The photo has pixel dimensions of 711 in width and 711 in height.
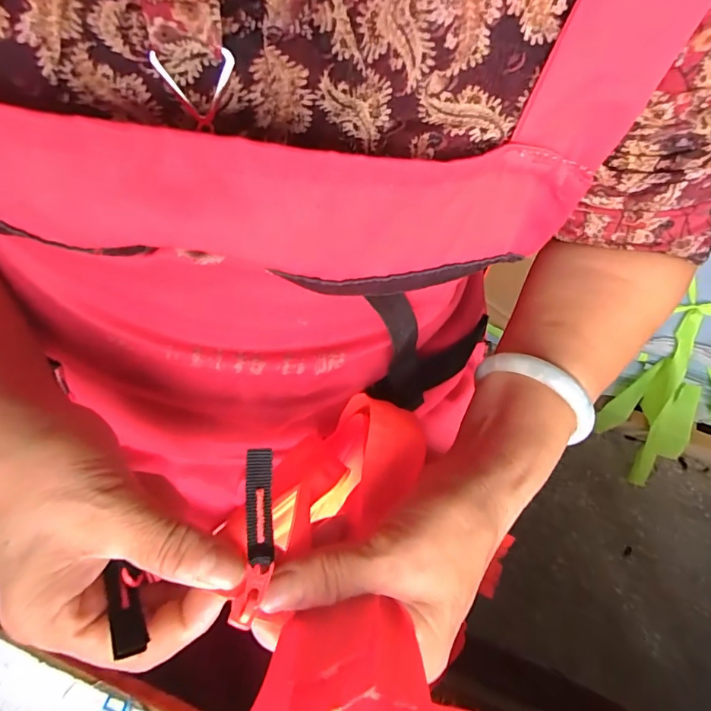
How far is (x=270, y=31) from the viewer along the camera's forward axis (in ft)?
0.453

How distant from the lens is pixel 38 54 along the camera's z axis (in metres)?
0.133

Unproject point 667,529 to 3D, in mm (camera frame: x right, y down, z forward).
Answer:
(703, 393, 1007)

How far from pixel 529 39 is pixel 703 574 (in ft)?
4.049

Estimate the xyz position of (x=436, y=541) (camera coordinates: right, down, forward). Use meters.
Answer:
(0.032, 0.074, 0.179)

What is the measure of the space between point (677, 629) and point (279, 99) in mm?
1176

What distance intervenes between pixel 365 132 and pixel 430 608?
0.182 meters

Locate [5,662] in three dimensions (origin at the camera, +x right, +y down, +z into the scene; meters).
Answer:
(-0.202, 0.177, 0.257)

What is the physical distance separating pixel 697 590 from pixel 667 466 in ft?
0.852

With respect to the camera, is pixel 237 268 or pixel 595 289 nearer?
pixel 237 268

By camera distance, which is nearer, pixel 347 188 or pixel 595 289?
pixel 347 188

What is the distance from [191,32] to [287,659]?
0.708 ft

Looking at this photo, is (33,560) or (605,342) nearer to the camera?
(33,560)

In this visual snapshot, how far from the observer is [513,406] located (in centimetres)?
24.1

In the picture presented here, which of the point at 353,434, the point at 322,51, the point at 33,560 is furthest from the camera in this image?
the point at 353,434

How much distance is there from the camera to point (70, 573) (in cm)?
17.0

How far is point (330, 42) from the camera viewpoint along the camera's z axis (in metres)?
0.140

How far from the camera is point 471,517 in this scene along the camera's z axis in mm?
190

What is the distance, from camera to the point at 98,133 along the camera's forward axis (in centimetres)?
12.3

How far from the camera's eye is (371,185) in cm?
14.3

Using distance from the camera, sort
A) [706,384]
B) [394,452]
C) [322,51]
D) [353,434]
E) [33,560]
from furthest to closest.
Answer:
[706,384] → [353,434] → [394,452] → [33,560] → [322,51]

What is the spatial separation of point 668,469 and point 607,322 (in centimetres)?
102.8

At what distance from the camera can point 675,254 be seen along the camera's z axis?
0.267 metres
